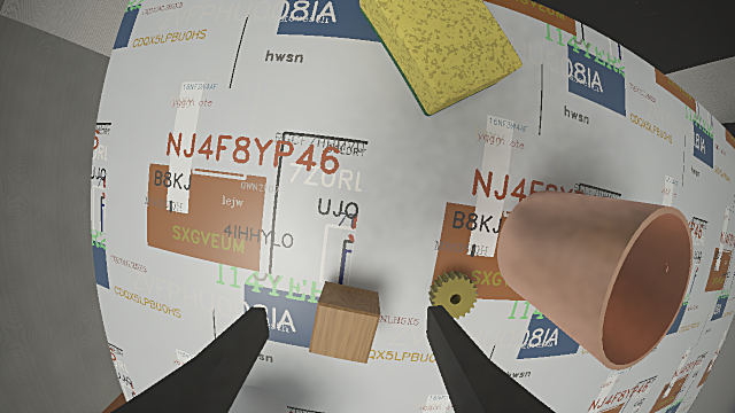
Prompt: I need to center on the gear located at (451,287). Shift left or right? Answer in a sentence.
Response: To line up with the gear located at (451,287), the gripper must shift right.

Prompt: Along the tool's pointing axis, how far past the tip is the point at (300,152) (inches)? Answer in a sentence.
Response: The forward distance from the fingertips along the gripper's pointing direction to the point at (300,152) is 2.8 in.

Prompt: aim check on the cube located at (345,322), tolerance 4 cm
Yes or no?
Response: yes

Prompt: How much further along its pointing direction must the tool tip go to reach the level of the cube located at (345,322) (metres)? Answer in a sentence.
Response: The approach-axis offset between the TCP and the cube located at (345,322) is 0.038 m.

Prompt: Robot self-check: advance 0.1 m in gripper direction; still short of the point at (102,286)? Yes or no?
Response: no

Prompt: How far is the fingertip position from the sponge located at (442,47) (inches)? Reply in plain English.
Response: Straight-line range from the fingertips to the sponge located at (442,47): 5.5 in.

